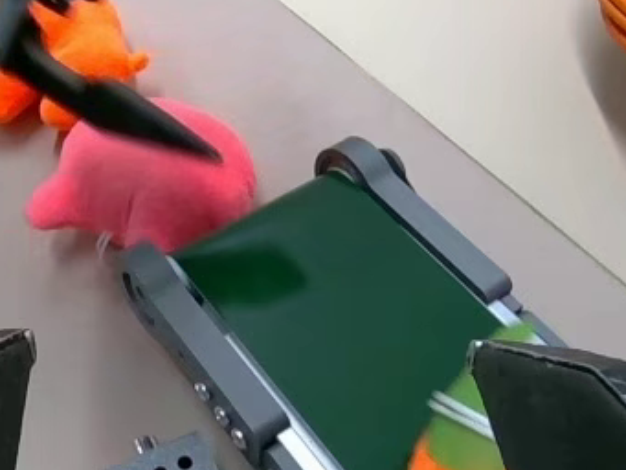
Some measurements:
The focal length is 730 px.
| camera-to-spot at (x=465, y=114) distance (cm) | 42.2 |
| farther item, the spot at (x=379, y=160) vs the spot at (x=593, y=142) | spot at (x=593, y=142) |
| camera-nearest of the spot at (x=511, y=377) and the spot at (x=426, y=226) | spot at (x=511, y=377) |
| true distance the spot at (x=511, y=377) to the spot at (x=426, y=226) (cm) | 19.0 |
